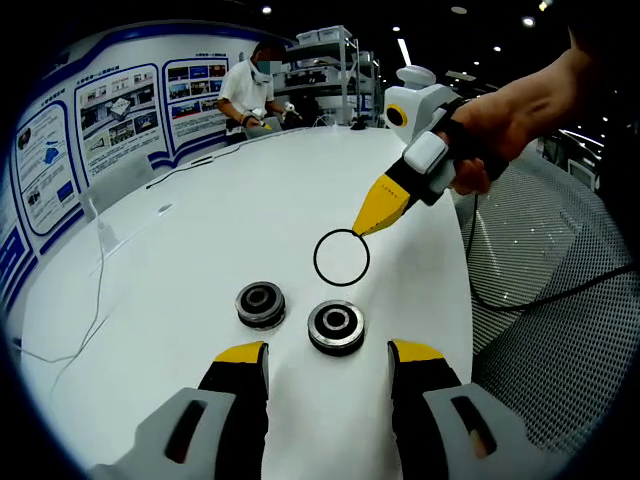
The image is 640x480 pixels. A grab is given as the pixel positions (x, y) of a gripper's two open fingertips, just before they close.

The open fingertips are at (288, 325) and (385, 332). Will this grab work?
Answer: Yes

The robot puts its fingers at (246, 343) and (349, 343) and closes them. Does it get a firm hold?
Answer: No

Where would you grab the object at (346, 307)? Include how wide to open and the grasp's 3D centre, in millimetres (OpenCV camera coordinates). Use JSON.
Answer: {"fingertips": [[296, 331], [375, 328]], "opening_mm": 62, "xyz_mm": [8, 66, 157]}

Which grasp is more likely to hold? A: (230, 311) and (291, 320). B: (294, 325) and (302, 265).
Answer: A

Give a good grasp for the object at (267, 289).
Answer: [[229, 322], [294, 294]]

